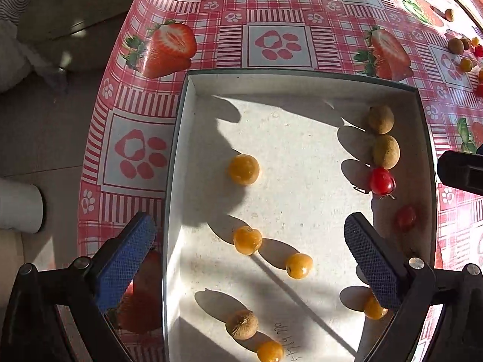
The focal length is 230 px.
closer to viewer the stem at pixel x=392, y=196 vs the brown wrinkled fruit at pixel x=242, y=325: The brown wrinkled fruit
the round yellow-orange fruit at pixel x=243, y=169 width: 1.0 inches
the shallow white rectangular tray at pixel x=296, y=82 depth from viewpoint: 7.5 inches
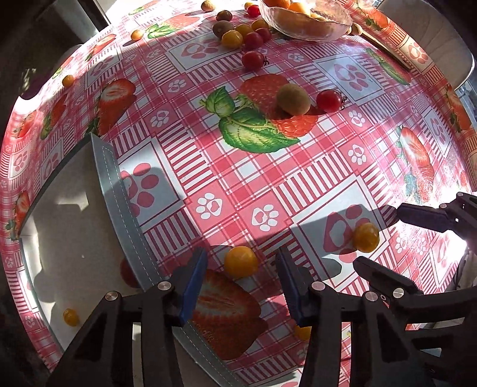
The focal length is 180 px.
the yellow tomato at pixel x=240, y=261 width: 0.9 inches
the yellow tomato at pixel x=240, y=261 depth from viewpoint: 4.5 inches
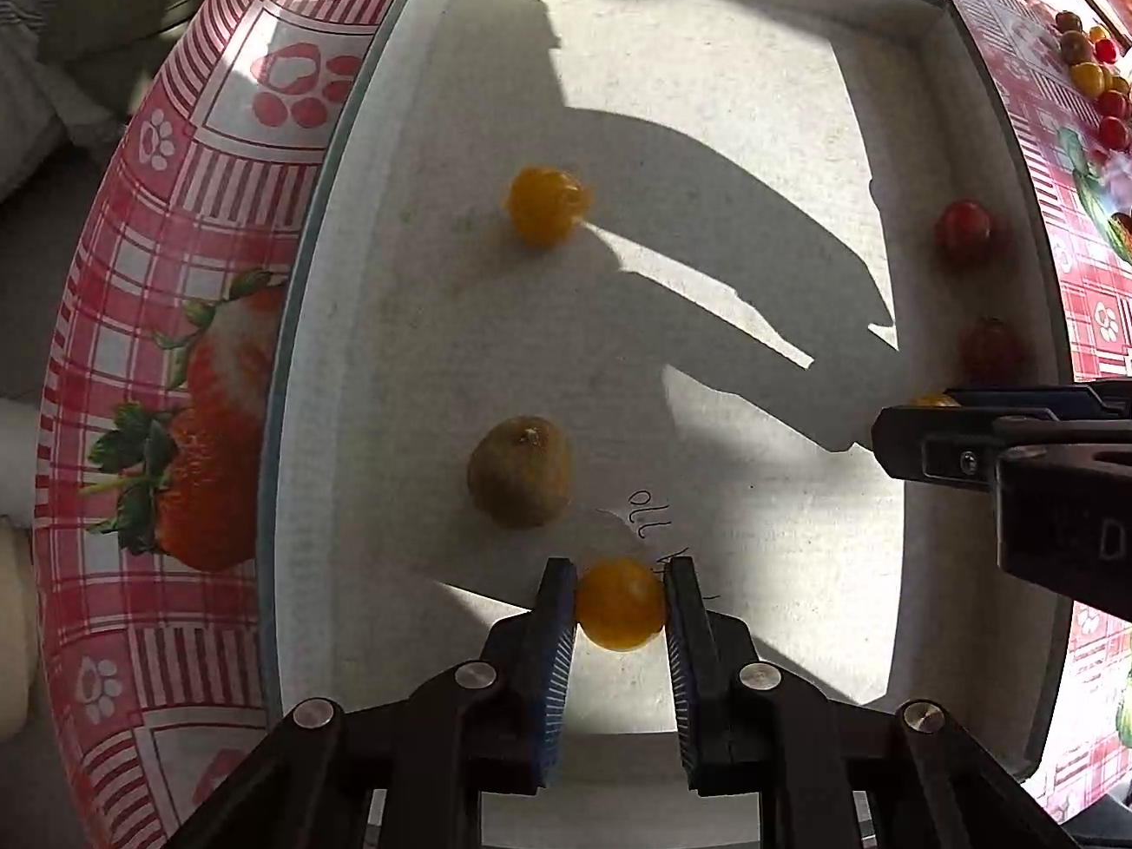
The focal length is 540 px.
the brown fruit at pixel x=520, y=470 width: 0.9 inches
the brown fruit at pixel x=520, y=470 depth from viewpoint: 4.4 inches
